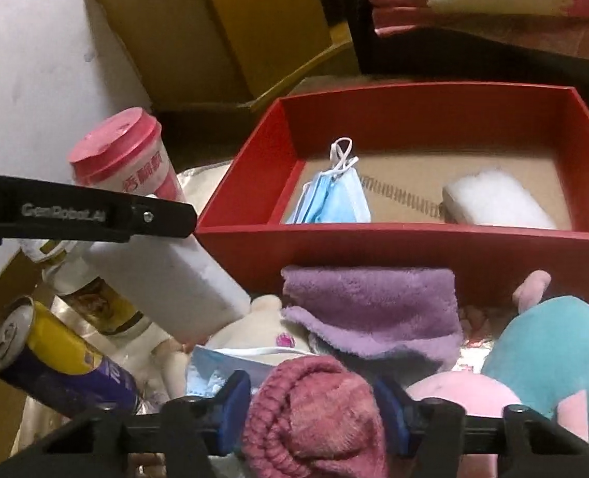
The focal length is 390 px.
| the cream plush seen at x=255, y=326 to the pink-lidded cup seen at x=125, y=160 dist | 0.15 m. |
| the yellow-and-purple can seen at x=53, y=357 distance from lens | 0.19 m. |
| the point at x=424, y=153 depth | 0.35 m. |
